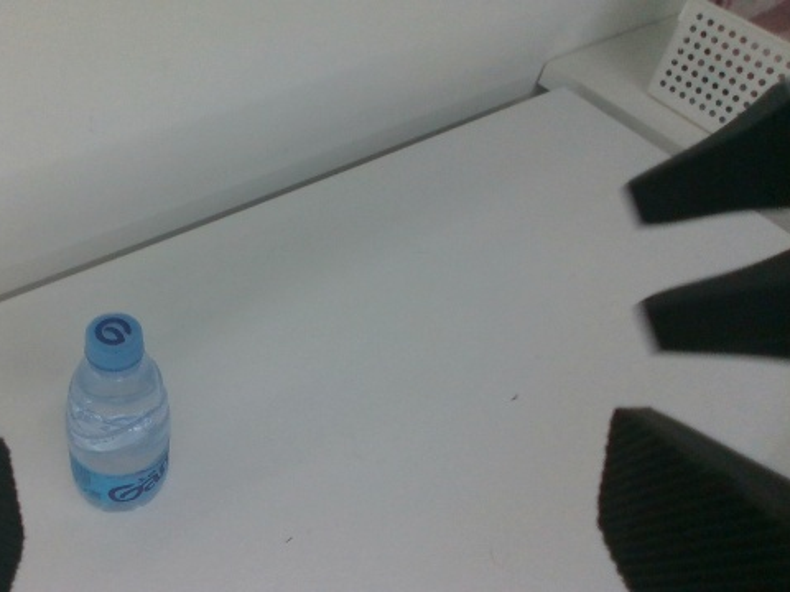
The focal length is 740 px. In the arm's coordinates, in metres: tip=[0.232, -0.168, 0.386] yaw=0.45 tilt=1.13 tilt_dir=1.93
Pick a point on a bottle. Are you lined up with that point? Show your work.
Bottle: at (117, 418)
Spot straight below the gripper: below the picture
Offset right in the picture ~ -0.056 m
Offset up in the picture ~ 0.195 m
Picture right, in the arm's axes = (cos(yaw), sin(yaw)) = (cos(0.45), sin(0.45)) = (0.900, 0.435)
Picture up, in the arm's axes = (-sin(yaw), cos(yaw)) = (-0.435, 0.900)
Move = offset right * picture right + offset up * picture up = -0.056 * (0.900, 0.435) + 0.195 * (-0.435, 0.900) = (-0.135, 0.151) m
Goal = tip + move = (0.232, -0.168) + (-0.135, 0.151) = (0.097, -0.017) m
Length of the move = sqrt((-0.135)**2 + 0.151**2) = 0.203 m
Lined up (within 0.02 m)? 0.203 >= 0.02, so no
